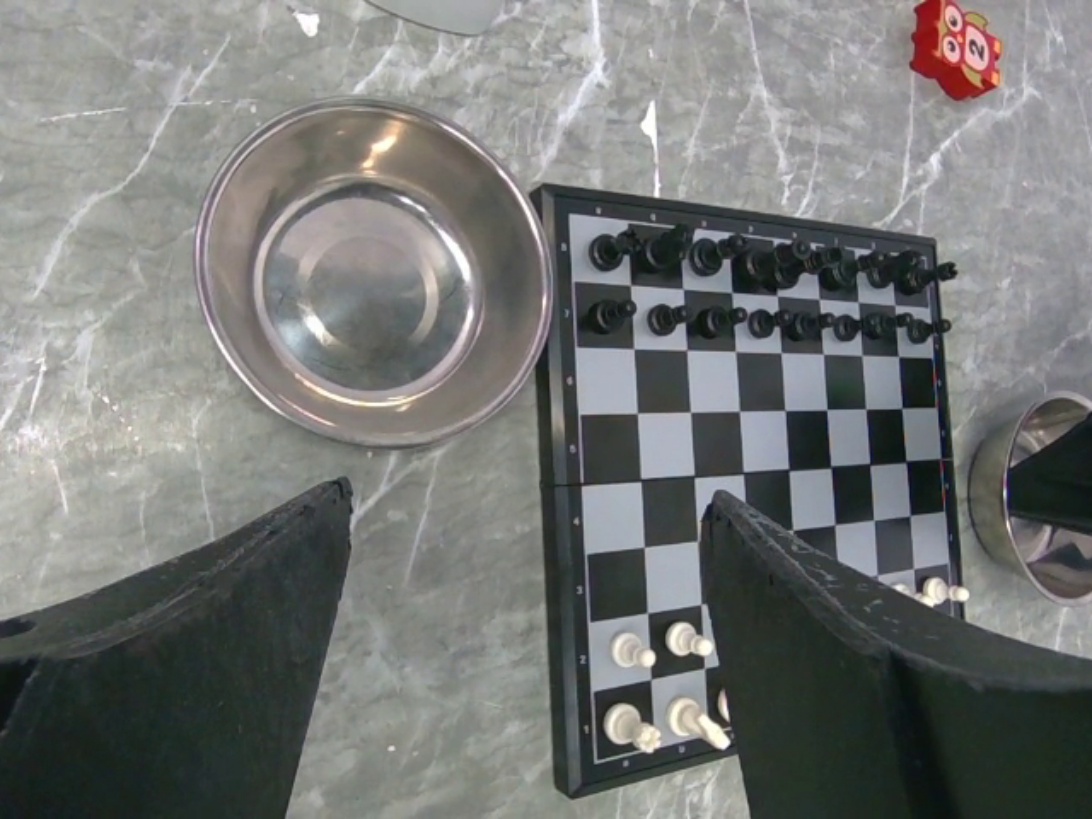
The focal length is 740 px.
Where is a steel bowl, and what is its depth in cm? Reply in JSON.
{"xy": [372, 260], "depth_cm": 32.1}
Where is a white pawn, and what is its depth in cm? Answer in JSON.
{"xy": [685, 640], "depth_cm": 35.6}
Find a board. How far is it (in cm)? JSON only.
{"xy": [799, 425], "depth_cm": 40.5}
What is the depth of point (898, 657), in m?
0.068
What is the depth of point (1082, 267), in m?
0.573
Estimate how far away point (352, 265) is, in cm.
31.7
